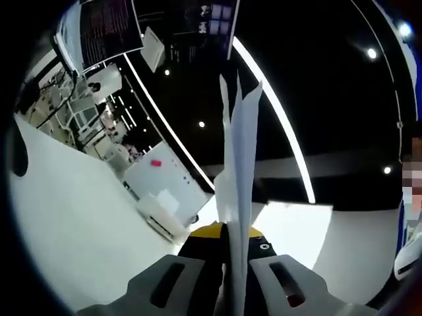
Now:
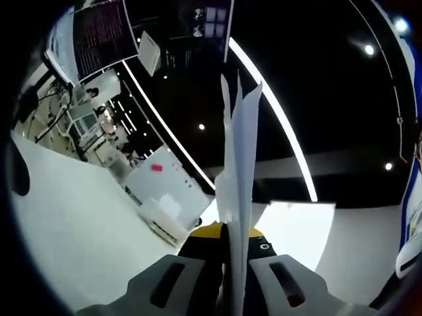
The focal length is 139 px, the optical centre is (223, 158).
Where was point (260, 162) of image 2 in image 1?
[259, 162]
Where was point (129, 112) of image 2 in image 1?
[130, 107]
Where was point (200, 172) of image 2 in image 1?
[199, 170]
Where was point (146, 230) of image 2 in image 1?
[143, 225]
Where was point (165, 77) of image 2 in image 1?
[167, 73]
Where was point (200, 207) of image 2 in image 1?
[197, 204]
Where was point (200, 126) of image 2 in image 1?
[200, 123]
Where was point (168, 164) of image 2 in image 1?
[167, 160]
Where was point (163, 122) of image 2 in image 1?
[164, 119]
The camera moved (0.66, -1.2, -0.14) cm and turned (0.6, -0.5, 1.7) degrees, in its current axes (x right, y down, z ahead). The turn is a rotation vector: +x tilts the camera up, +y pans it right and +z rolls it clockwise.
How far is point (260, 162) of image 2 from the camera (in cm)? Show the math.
In image 1: (259, 162)
Lens distortion: small
Without the rotation = (259, 162) rotated by (-0.6, 0.5, -1.7) degrees = (260, 162)
Disparity in x = 260 - 260 = 0 px, too small to triangulate
Depth ~ 297.1 cm
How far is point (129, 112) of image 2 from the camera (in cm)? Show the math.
In image 1: (130, 107)
Lens distortion: too large to triangulate
Depth ~ 478.7 cm
